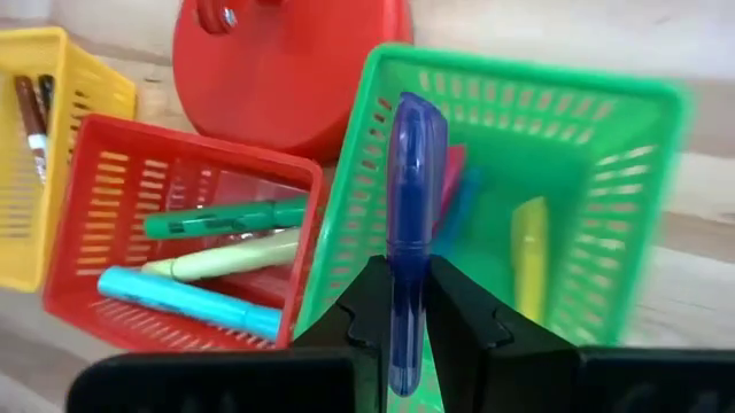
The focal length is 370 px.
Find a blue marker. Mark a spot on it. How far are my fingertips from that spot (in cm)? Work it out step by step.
Where the fingertips would meet: pixel (411, 268), depth: about 10.9 cm
Blue marker: pixel (154, 291), depth: about 21.2 cm
Ahead = object depth - fingertip depth = 21.2 - 10.9 = 10.3 cm
Right of the fingertips: about -13.8 cm
Down from the fingertips: about 3.1 cm
Straight-line distance = sqrt(ahead^2 + right^2 + down^2) = sqrt(10.3^2 + (-13.8)^2 + 3.1^2) = 17.5 cm
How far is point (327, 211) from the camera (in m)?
0.153
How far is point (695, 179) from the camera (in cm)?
16.1
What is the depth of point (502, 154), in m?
0.183
